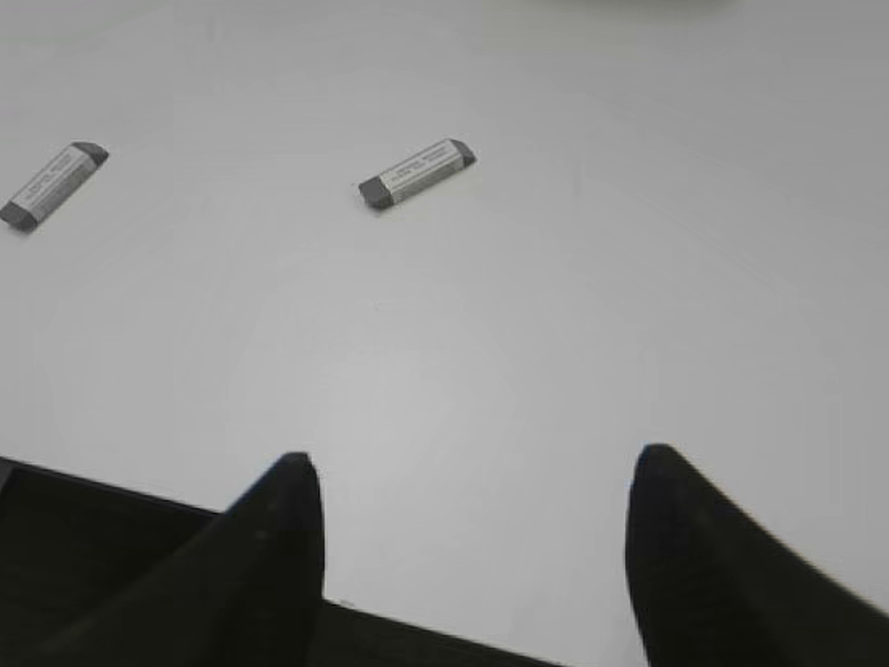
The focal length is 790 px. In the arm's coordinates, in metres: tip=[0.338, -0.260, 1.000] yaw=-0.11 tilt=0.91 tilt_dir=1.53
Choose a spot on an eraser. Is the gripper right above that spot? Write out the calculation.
Eraser: at (81, 159)
Where the gripper would land: (517, 661)
Error right in the picture ≈ -0.224 m
Error up in the picture ≈ 0.255 m
Picture right, in the arm's axes = (cos(yaw), sin(yaw)) = (cos(-0.11), sin(-0.11)) = (0.994, -0.110)
Picture up, in the arm's axes = (-sin(yaw), cos(yaw)) = (0.110, 0.994)
Move = error right * picture right + error up * picture up = -0.224 * (0.994, -0.110) + 0.255 * (0.110, 0.994) = (-0.195, 0.278) m
Target = tip + move = (0.338, -0.260) + (-0.195, 0.278) = (0.143, 0.018) m
Distance to move = sqrt((-0.195)^2 + 0.278^2) = 0.340 m
Lined up (within 0.02 m)? 0.340 >= 0.02, so no
